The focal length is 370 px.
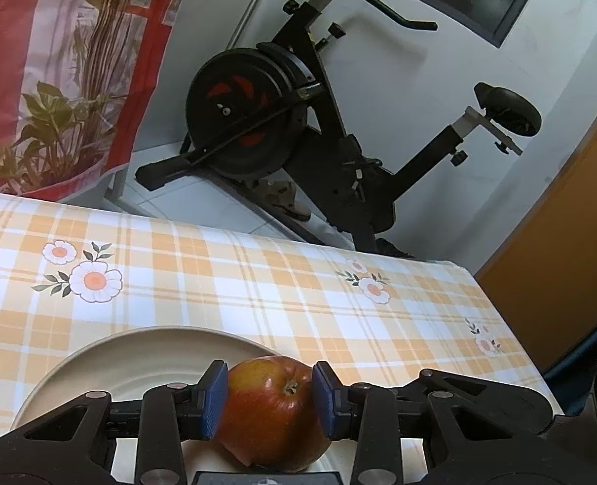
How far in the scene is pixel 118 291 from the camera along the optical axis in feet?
0.75

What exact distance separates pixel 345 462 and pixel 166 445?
0.16 meters

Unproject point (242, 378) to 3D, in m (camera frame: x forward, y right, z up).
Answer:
(0.155, -0.024, -0.060)

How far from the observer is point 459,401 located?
89 mm

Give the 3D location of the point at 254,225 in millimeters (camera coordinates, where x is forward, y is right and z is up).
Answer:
(1277, -152, 61)

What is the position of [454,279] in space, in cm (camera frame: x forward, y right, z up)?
(51.3, 23.3, -5.0)

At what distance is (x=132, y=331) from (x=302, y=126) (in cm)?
105.7

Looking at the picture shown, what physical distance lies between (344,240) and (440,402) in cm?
125.8

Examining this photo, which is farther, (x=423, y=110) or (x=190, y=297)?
(x=423, y=110)

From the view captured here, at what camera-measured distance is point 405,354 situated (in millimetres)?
321

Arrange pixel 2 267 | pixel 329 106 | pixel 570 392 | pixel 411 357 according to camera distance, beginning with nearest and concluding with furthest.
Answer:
pixel 2 267, pixel 411 357, pixel 570 392, pixel 329 106

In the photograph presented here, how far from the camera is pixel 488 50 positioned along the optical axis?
1.03 m

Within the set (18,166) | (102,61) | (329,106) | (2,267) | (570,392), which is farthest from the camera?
(329,106)

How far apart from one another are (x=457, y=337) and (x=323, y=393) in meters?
0.32

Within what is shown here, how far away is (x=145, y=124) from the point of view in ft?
4.12

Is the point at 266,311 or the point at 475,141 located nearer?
the point at 266,311

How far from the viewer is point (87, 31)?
0.48m

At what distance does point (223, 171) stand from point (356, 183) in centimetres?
52.1

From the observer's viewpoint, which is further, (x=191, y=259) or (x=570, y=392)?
(x=570, y=392)

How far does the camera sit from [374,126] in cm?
129.7

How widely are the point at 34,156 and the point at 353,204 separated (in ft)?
2.96

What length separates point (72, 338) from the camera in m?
0.18

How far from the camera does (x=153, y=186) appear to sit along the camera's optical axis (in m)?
1.19
